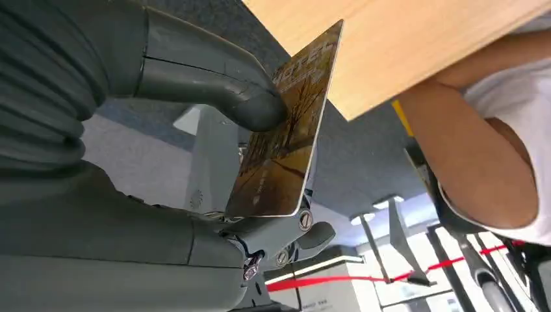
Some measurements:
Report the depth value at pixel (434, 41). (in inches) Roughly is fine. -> 17 inches
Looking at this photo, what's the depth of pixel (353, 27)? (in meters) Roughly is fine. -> 0.38 meters
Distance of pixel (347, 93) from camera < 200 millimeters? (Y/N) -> N
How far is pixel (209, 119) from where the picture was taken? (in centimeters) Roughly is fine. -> 138 centimeters
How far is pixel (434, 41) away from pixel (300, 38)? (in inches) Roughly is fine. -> 8 inches
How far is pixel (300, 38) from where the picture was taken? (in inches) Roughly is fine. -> 15 inches
